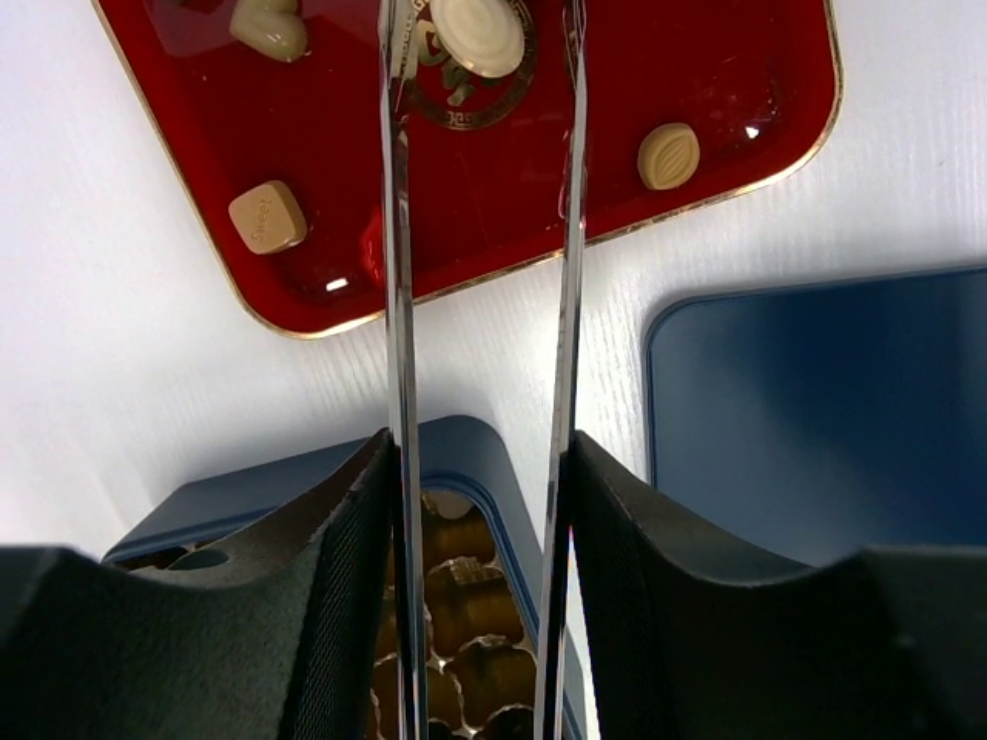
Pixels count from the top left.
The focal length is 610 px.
Question: With the tan cube near <269, 219> as the reference, is the red tray near <745, 70> down or up on screen?
Answer: up

Question: which way from the red tray near <745, 70> is the gripper in the image, left or right?
Answer: left

Question: Which horizontal direction in the frame leads the red tray near <745, 70> to the tan cube near <269, 219>?
Answer: left

